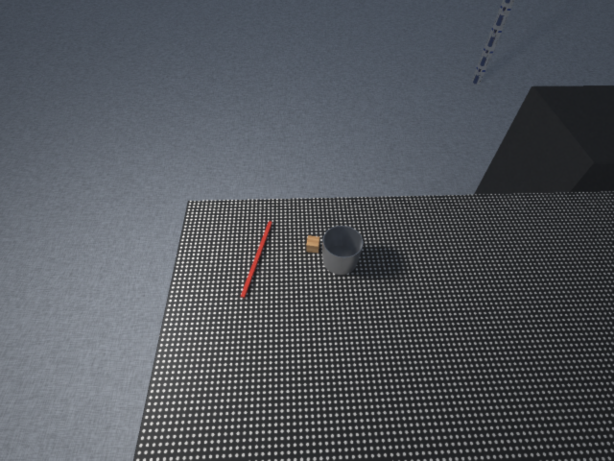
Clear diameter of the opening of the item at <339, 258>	8 cm
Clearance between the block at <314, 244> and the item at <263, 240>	9 cm
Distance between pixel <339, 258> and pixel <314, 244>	9 cm
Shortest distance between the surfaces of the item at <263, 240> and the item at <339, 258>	14 cm
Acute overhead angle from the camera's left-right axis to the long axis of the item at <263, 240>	77°
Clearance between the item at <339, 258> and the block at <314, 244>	1 cm
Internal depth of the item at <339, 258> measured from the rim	7 cm
